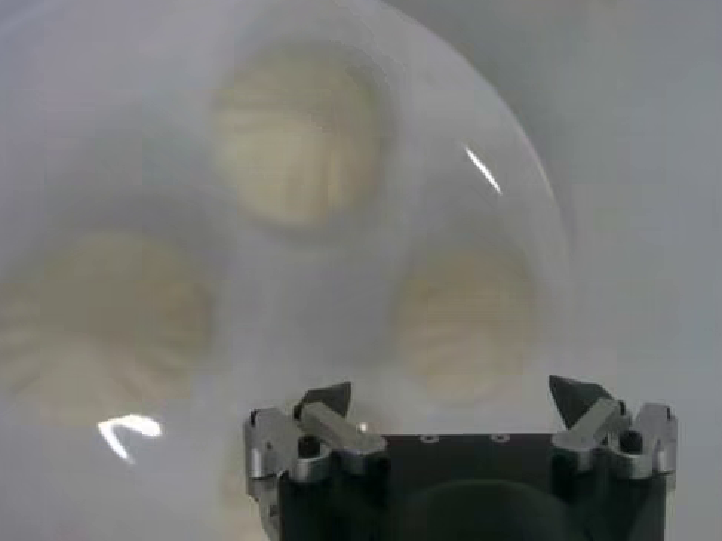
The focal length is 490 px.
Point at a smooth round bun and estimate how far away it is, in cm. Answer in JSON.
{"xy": [98, 314], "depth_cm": 22.3}
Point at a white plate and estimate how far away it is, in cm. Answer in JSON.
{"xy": [82, 95], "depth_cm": 21.2}
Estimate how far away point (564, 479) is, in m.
0.143
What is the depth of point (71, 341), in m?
0.220
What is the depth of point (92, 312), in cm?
22.2
